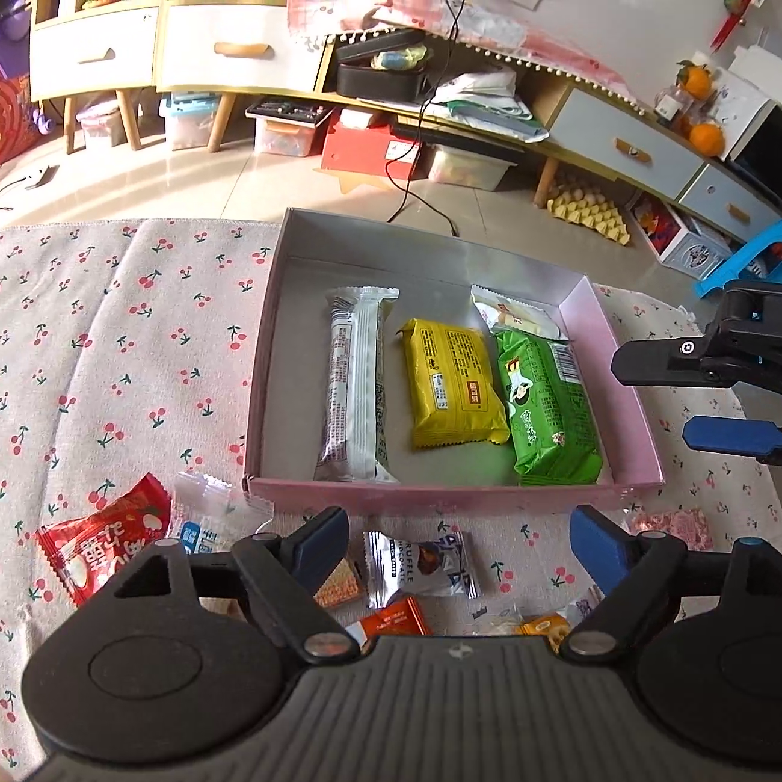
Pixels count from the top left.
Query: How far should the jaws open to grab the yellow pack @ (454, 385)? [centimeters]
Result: About 5.1 cm
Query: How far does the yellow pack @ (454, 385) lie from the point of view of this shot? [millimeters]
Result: About 260 mm
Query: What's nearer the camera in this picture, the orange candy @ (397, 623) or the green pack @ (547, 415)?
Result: The orange candy
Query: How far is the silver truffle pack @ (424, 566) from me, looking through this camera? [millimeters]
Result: About 207 mm
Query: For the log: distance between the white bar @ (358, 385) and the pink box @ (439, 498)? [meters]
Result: About 0.071 m
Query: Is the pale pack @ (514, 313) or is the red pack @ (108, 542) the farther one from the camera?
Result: The pale pack
